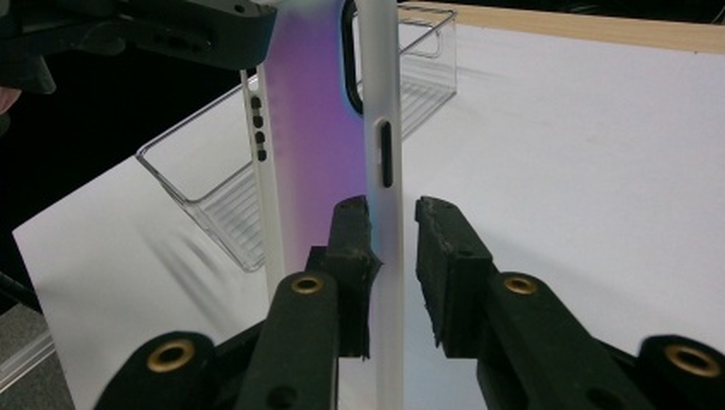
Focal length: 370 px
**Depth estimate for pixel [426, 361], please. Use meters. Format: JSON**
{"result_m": 0.19}

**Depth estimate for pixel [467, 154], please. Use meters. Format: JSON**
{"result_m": 0.29}

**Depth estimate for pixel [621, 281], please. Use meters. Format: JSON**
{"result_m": 0.20}

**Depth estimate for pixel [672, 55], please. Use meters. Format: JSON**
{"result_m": 0.32}

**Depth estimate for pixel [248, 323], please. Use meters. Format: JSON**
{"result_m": 0.23}

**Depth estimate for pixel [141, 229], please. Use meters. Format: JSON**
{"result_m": 0.31}

